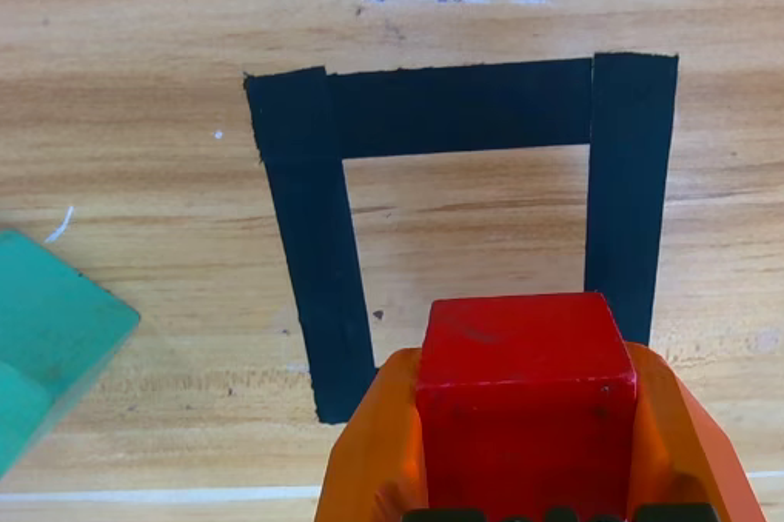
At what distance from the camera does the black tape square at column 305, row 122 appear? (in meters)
Its depth is about 0.148 m.
